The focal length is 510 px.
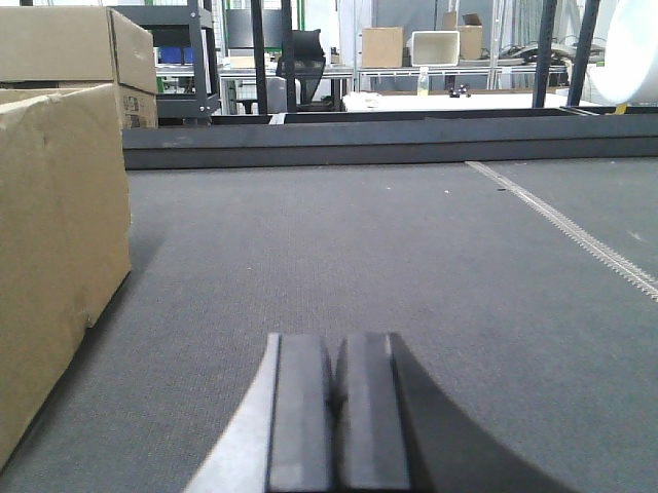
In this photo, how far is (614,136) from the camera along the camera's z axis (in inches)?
38.70

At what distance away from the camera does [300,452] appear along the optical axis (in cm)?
7.8

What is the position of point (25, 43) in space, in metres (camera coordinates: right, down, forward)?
(-0.536, -0.331, 0.904)

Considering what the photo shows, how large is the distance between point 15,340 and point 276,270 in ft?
0.90

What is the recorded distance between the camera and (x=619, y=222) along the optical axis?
25.84 inches

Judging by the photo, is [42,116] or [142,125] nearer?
[42,116]

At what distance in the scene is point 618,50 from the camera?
1.67 metres

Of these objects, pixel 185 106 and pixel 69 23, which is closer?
pixel 69 23

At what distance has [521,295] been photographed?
482mm

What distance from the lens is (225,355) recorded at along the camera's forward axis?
397 millimetres

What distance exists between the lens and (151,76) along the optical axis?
44.52 inches

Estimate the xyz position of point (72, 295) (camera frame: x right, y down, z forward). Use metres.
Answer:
(-0.193, 0.049, 0.386)

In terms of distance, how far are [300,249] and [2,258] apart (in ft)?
1.12

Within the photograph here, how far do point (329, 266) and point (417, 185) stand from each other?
1.112 ft

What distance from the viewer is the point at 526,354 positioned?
1.292 feet

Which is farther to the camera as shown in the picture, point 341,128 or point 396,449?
point 341,128

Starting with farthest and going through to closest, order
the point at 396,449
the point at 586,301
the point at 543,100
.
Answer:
the point at 543,100 > the point at 586,301 > the point at 396,449

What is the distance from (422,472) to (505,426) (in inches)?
11.28

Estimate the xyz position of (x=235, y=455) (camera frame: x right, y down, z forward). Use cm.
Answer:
(-1.4, 3.4, 7.8)

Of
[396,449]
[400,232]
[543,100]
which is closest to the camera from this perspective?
[396,449]

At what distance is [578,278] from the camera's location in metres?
0.51

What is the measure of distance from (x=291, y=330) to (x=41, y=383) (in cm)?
18.4
